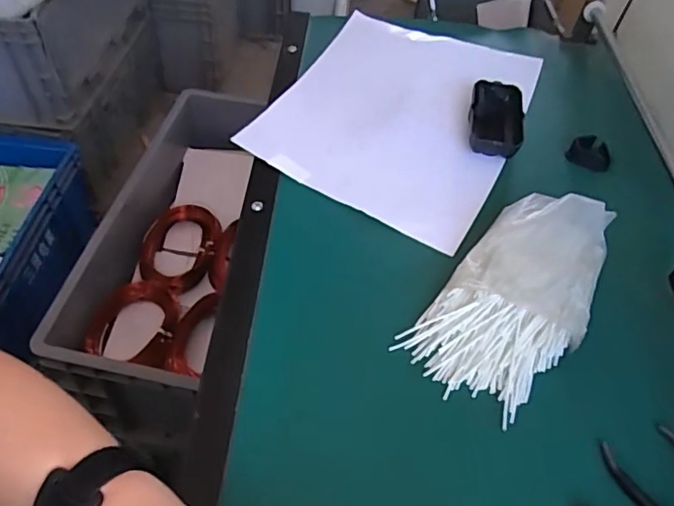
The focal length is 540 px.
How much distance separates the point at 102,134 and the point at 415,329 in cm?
144.4

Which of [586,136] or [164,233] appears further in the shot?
[164,233]

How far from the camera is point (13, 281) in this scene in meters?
1.091

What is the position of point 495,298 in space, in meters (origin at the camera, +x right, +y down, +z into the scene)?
(0.122, 0.036, 0.432)

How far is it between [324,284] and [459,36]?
1.623ft

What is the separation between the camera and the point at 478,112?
0.606 meters

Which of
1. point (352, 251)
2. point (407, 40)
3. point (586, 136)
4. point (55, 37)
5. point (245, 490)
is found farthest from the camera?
point (55, 37)

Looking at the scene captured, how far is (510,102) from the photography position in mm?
637

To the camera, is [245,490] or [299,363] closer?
[245,490]

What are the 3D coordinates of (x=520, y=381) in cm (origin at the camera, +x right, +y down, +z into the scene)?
(13.3, 9.4, 40.6)

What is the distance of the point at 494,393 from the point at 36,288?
3.731 ft

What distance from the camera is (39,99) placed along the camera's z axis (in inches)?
50.15

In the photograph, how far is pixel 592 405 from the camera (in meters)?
0.402

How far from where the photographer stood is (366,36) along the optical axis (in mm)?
725

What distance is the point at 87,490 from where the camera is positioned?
25.6cm

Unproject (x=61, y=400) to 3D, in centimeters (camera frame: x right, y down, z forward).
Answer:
(-16.4, 8.8, 30.6)

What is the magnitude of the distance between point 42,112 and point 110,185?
1.397 feet

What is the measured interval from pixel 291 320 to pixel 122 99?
1496 millimetres

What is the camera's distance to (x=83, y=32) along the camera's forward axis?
1395 millimetres

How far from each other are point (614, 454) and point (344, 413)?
0.599 ft

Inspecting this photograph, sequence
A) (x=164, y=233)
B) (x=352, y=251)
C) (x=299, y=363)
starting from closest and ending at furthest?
(x=299, y=363)
(x=352, y=251)
(x=164, y=233)

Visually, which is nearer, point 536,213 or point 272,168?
point 536,213

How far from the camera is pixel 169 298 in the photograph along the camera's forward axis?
2.817ft
